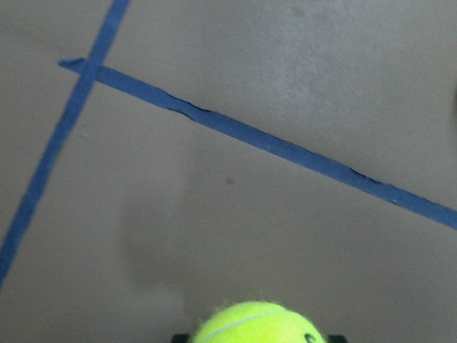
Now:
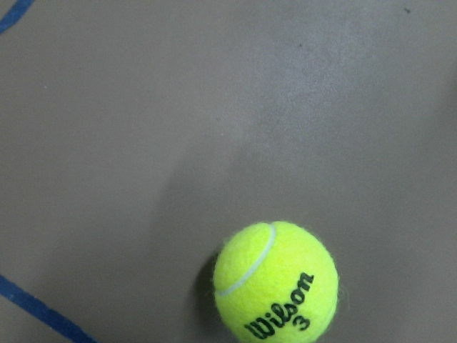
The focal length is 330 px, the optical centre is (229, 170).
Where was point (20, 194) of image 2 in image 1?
[249, 43]
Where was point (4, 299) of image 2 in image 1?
[262, 154]
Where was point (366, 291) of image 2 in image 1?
out of view
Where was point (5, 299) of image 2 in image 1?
[262, 154]
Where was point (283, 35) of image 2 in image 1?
out of view
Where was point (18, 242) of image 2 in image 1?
[261, 93]
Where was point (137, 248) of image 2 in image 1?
[386, 78]
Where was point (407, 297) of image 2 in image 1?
out of view
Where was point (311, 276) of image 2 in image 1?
out of view
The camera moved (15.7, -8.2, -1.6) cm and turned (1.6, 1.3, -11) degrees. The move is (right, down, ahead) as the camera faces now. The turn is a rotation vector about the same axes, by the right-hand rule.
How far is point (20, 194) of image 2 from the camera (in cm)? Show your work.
Same point in image 1: (249, 43)
Lens distortion: small
Without the rotation = (249, 43) rotated by (-1.6, -1.3, 11) degrees = (264, 59)
Parallax in x = 264 − 20 = 244 px
Pixels from centre = 264 − 229 = 35 px
Depth = (focal length × move right − pixels from centre × move ahead) ÷ parallax = (330 × 15.7 − 35 × (-1.6)) ÷ 244 = (5181 − (-56)) ÷ 244 = 5237 ÷ 244 = 21.5 cm
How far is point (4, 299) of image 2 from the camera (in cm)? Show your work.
Same point in image 1: (262, 154)
Lens distortion: small
Without the rotation = (262, 154) rotated by (-1.6, -1.3, 11) degrees = (256, 169)
Parallax in x = 256 − 4 = 252 px
Pixels from centre = 256 − 229 = 27 px
Depth = (focal length × move right − pixels from centre × move ahead) ÷ parallax = (330 × 15.7 − 27 × (-1.6)) ÷ 252 = (5181 − (-43.2)) ÷ 252 = 5224.2 ÷ 252 = 20.7 cm
